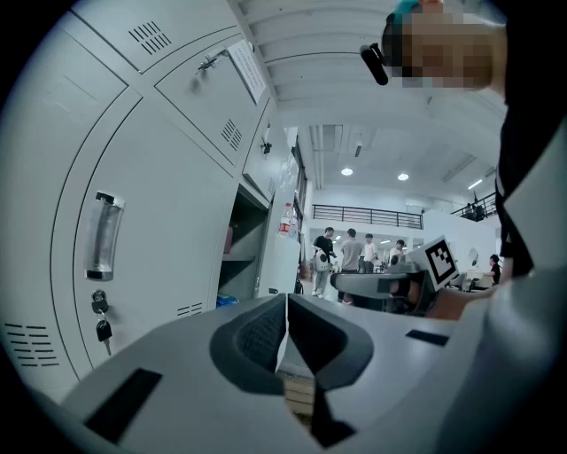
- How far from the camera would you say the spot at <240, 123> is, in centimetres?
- Approx. 31.8 cm.
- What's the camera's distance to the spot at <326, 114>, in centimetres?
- Approx. 114.1 cm.
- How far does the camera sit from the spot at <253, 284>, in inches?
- Approx. 22.0 in.
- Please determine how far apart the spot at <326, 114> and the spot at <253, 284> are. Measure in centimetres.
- Approx. 166.9 cm.
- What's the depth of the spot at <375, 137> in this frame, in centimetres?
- Approx. 350.9 cm.
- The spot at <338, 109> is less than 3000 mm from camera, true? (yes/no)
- Yes.
